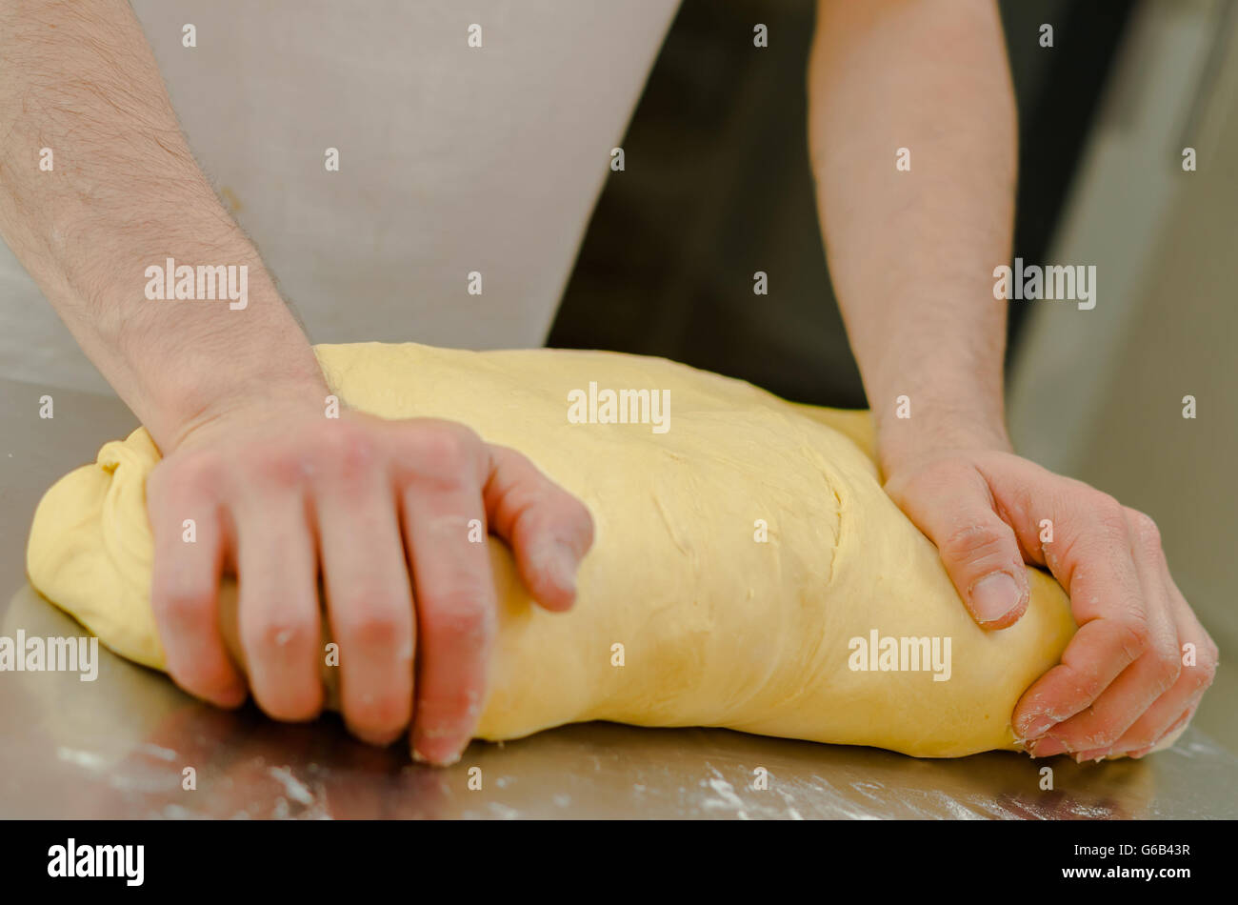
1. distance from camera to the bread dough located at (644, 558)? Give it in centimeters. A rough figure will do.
~41 cm
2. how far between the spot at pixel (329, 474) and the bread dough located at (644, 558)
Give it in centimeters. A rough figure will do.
~10 cm
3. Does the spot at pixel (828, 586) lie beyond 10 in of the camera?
yep
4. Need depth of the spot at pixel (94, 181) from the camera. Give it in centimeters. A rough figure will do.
~40 cm
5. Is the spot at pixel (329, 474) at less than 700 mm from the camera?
yep
